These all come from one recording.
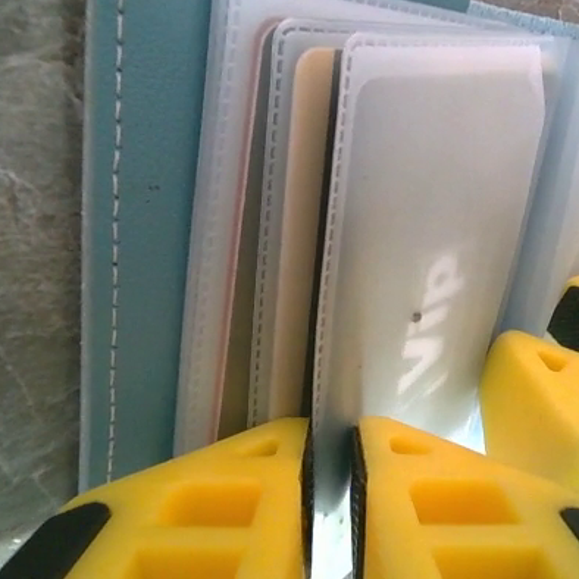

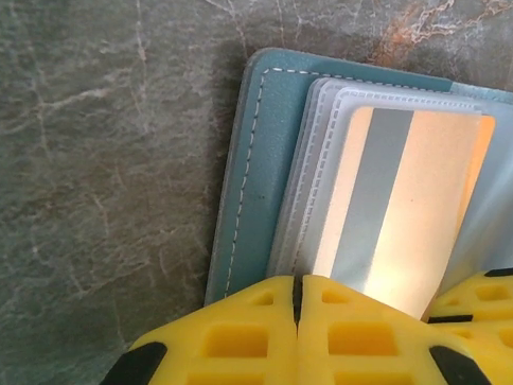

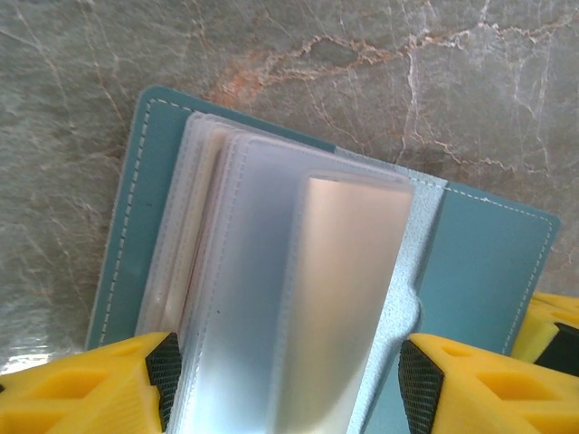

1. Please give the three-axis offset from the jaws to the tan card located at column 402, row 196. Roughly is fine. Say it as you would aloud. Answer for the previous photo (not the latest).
right three centimetres, up two centimetres, forward two centimetres
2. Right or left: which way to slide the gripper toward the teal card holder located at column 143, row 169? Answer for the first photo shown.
left
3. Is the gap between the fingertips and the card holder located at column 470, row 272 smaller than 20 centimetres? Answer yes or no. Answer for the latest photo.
yes
